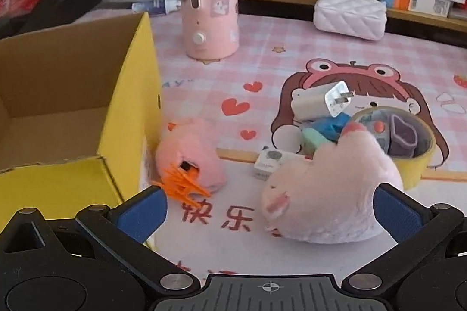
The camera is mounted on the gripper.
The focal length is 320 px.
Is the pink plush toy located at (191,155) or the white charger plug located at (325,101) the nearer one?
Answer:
The pink plush toy, by the look of it.
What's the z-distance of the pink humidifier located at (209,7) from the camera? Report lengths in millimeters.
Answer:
I'd say 410 mm.
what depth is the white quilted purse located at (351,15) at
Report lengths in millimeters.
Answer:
Its depth is about 503 mm.
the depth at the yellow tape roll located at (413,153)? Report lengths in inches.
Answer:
11.4 in.
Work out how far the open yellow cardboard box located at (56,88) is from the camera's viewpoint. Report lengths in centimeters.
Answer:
Maybe 34.2 cm.
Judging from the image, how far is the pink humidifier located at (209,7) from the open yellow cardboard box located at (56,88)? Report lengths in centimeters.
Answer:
About 23.1 cm.
